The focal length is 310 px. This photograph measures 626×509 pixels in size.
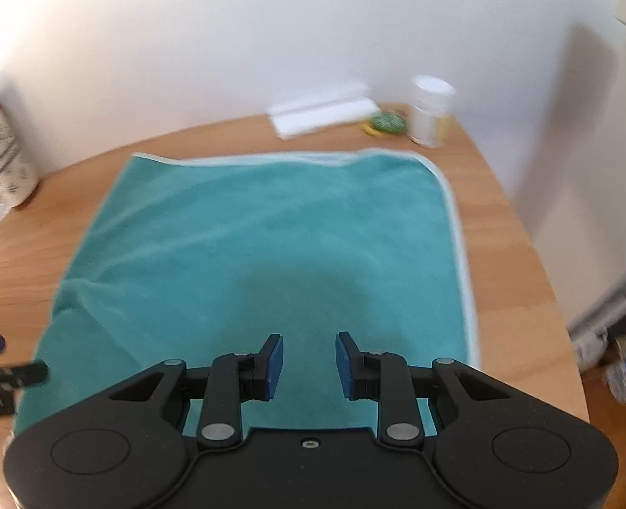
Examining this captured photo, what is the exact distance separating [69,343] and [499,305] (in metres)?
0.357

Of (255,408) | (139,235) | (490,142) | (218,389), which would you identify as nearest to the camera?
(218,389)

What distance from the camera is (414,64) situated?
1.015ft

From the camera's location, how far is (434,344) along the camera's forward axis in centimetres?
18.7

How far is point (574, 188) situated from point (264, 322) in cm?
45.5

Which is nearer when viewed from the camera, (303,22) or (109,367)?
(109,367)

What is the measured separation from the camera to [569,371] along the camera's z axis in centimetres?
16.9

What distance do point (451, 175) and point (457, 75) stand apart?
15.5cm

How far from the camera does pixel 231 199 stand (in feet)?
0.908

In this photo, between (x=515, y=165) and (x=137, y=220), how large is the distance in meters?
0.571

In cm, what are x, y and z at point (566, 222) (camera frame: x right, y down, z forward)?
(38.7, -5.4, 35.5)

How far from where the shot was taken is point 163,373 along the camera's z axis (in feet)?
0.258

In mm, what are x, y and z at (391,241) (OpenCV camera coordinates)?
(61, -10, 237)

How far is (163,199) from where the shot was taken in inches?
11.03

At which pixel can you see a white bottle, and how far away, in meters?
[432, 110], 0.286 meters

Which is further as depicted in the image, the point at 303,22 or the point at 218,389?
the point at 303,22

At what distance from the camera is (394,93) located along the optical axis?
0.345m

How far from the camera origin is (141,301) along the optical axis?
218mm
